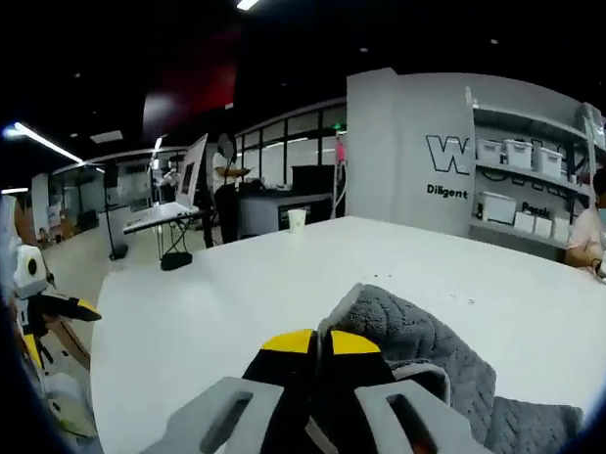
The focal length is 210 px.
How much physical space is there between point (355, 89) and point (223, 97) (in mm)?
2721

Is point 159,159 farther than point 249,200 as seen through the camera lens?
Yes

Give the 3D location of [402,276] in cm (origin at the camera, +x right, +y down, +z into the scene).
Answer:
(24.1, 11.9, 45.0)

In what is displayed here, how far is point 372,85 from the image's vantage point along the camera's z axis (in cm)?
227.4

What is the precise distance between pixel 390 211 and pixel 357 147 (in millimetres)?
988

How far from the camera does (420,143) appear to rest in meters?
2.16

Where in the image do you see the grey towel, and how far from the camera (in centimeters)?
[421,344], 9.8 centimeters

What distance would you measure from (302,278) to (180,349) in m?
0.30

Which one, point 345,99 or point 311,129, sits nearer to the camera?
point 345,99

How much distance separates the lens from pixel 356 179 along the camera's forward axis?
108.05 inches

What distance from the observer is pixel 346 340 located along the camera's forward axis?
0.295ft

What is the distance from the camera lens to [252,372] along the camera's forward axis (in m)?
0.06

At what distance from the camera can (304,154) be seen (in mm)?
4192

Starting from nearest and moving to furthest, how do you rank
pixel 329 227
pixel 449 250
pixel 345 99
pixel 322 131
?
pixel 449 250 < pixel 329 227 < pixel 345 99 < pixel 322 131

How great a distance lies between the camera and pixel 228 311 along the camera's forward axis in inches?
12.94

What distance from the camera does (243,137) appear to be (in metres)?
5.78

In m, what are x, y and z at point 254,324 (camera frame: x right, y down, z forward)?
(-0.080, 0.155, 0.300)

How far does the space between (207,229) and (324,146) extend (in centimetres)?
350.0
